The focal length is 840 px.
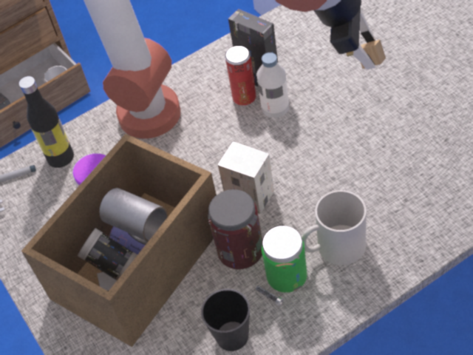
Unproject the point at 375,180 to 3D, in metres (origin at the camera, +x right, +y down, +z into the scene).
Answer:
(0.277, 0.005, 1.674)

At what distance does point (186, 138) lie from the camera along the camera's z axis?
180.1 centimetres

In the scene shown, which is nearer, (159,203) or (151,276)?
(151,276)

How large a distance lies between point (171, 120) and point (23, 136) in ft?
4.734

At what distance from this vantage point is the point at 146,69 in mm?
1705

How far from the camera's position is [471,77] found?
1811 millimetres

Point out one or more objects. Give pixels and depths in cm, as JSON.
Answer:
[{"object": "mug", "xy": [339, 217], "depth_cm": 159.4}, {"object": "jar", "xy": [284, 259], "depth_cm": 145.3}]

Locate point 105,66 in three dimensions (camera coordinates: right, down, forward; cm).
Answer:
(-50.9, -42.9, 326.6)

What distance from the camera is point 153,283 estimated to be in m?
1.489

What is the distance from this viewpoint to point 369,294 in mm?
1520

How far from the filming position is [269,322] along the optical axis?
1.510 m

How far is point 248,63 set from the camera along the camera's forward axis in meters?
1.748

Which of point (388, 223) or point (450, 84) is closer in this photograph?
point (388, 223)

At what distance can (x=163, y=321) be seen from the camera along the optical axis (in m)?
1.537

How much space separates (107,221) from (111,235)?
7.7 cm

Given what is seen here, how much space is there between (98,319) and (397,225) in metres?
0.586

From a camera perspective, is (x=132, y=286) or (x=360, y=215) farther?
(x=360, y=215)

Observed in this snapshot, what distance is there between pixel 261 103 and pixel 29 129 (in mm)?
1547
